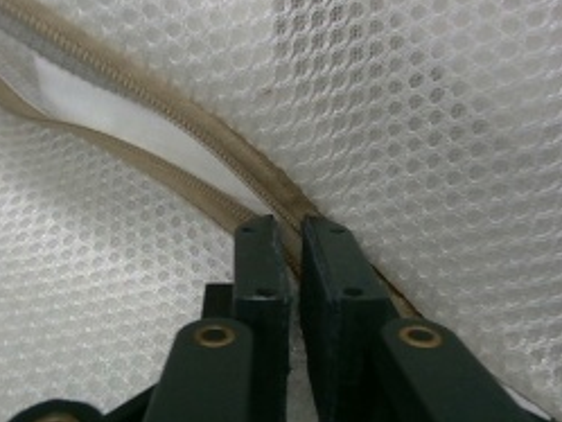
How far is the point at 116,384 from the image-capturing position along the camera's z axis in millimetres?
94

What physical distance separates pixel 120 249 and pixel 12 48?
0.067 m

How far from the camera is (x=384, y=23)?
0.095m

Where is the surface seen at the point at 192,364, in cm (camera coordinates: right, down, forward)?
(-1.1, 2.0, 6.2)

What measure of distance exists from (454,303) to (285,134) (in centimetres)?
5.0

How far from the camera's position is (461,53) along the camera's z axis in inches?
3.69

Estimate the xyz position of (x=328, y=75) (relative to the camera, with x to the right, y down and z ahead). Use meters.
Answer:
(0.009, -0.027, 0.099)

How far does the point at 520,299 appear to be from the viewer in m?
0.102

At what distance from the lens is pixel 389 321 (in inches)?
2.92

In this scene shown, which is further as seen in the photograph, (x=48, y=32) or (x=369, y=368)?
(x=48, y=32)

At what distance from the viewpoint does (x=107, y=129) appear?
13.1cm

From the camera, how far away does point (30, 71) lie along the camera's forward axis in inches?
5.23

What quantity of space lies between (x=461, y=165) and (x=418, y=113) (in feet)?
0.044

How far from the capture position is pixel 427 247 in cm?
10.4

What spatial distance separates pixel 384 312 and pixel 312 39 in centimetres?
5.5

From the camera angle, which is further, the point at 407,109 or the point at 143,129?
the point at 143,129

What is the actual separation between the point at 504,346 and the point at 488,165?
1.44 inches

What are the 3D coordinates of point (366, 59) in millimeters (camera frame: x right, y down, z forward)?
(16, -29, 97)

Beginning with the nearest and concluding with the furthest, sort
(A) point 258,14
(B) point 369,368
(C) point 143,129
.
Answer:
1. (B) point 369,368
2. (A) point 258,14
3. (C) point 143,129

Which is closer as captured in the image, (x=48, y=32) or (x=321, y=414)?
(x=321, y=414)

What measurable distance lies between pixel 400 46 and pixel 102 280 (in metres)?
0.082

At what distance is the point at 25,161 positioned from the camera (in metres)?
0.134

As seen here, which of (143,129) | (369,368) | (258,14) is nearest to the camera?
(369,368)
